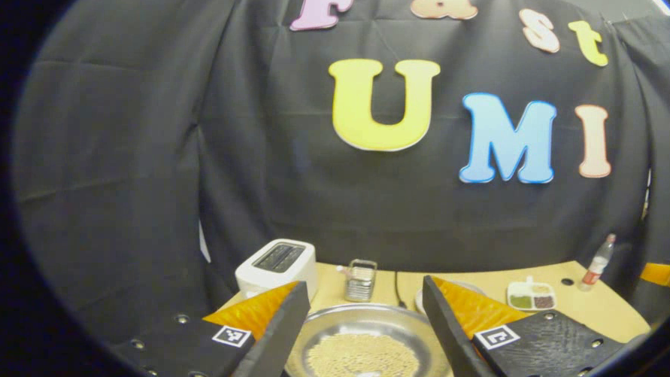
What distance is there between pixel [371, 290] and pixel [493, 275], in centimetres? 43.4 centimeters
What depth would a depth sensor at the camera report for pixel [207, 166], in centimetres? 79.9 centimeters
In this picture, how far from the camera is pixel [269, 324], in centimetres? 9.6 centimeters
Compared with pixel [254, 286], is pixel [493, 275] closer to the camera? no
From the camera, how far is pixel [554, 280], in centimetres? 50.6 centimeters
